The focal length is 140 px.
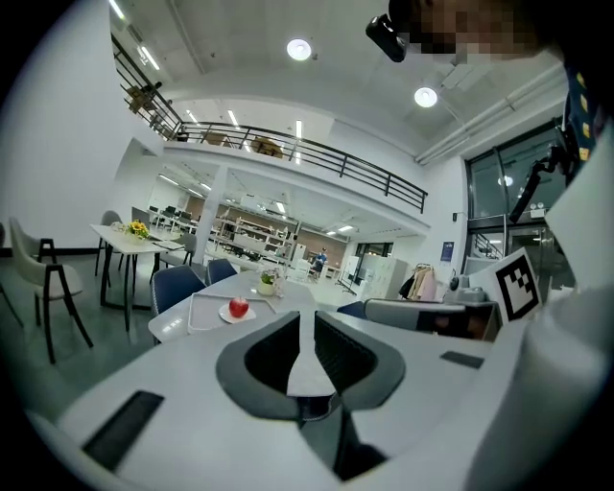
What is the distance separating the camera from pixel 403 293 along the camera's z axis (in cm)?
287.5

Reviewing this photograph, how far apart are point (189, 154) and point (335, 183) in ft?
12.47

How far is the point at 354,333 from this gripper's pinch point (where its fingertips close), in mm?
46

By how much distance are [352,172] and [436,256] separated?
2.94 m

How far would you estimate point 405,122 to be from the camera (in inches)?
112.56

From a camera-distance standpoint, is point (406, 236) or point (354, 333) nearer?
point (354, 333)

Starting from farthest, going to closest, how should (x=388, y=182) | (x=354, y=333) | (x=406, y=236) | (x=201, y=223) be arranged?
1. (x=406, y=236)
2. (x=388, y=182)
3. (x=201, y=223)
4. (x=354, y=333)

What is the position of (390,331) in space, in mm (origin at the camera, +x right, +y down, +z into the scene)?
(46, 49, 65)

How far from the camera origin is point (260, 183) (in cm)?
415.3

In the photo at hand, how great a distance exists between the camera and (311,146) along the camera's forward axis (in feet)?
10.81

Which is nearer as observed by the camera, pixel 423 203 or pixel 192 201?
pixel 423 203

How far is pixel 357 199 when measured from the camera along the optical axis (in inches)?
123.36

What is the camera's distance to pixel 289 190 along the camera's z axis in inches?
159.60

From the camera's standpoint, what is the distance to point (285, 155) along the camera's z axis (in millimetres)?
3261

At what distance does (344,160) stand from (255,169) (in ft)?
7.11

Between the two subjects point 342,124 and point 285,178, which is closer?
point 285,178

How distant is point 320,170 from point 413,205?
276.2 cm

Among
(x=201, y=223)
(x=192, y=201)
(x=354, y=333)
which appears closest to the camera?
(x=354, y=333)

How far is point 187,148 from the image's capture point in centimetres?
267.7

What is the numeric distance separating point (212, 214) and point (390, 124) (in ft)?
17.29

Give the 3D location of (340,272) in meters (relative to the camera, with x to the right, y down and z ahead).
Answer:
(1.545, 1.392, 6.511)

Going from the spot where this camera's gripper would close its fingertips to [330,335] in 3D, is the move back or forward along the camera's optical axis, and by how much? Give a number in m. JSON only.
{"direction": "back", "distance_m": 0.029}

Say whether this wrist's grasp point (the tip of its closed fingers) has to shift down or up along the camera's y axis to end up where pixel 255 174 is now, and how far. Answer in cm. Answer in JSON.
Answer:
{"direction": "up", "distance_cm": 158.2}

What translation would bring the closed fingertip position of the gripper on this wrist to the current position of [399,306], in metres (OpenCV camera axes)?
(0.085, 0.011, 0.014)

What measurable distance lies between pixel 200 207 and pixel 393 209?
719.3 cm

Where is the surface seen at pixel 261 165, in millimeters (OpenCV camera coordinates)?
(-1004, -1722, 2903)

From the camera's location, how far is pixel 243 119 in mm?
3741
